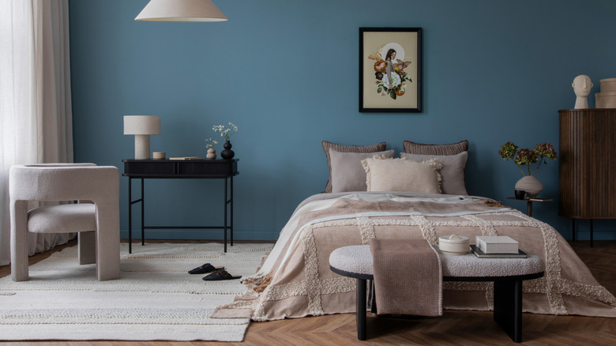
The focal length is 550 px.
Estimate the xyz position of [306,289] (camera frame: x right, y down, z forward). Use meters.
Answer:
(-0.01, 0.67, 3.14)

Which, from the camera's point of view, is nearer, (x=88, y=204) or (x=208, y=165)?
(x=88, y=204)

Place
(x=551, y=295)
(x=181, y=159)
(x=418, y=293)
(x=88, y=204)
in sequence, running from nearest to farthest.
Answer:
(x=418, y=293)
(x=551, y=295)
(x=88, y=204)
(x=181, y=159)

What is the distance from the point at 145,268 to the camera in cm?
423

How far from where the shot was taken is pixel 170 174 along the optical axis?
4895mm

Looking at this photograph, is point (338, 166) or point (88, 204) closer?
point (88, 204)

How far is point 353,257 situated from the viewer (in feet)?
8.97

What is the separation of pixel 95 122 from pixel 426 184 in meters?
3.33

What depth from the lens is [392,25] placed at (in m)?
5.48

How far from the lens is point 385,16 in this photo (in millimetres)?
5473

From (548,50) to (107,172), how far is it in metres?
4.29

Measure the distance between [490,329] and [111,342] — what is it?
194cm

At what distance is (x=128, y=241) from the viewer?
5.42 meters

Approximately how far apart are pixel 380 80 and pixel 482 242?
3015mm

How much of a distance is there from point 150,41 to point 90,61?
0.64 metres

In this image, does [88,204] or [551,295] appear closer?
[551,295]

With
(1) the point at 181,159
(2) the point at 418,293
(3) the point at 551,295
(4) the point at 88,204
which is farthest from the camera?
(1) the point at 181,159

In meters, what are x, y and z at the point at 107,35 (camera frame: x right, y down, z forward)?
(-2.01, -1.38, 5.52)

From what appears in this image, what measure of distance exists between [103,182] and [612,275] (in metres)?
3.75

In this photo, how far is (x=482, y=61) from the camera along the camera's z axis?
5484 mm

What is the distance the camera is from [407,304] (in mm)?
2658

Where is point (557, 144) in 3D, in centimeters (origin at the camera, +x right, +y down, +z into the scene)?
(251, -29, 552)

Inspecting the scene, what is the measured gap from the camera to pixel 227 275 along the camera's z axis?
154 inches
